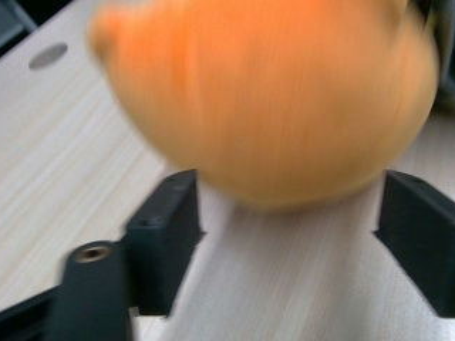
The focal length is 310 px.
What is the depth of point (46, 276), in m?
0.187
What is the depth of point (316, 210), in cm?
17.0
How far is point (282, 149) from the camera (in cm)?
11.6
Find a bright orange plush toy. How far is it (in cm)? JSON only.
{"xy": [276, 90], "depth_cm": 10.8}
